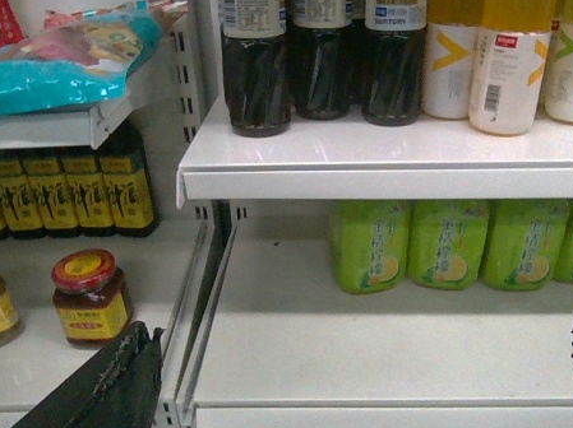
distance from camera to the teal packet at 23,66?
43.5 centimetres
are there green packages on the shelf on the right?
yes, there's a row of green packages on it.
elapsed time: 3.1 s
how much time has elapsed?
3.1 seconds
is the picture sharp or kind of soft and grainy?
it's a bit soft and grainy, though you can still make out the items.
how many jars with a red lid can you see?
there's one jar with a red lid.
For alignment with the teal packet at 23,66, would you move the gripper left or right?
left
